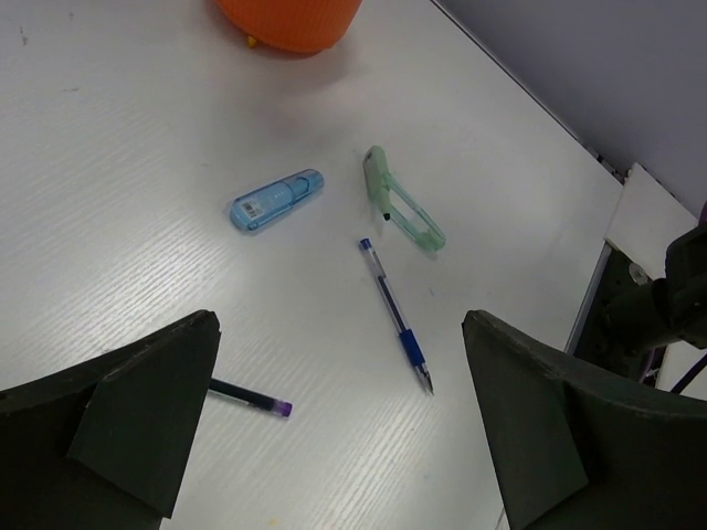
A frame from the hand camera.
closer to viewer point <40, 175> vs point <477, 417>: Point <40, 175>
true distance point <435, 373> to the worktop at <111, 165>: 29 centimetres
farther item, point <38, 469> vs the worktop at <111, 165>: The worktop at <111, 165>
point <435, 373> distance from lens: 35 centimetres
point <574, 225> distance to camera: 51 centimetres
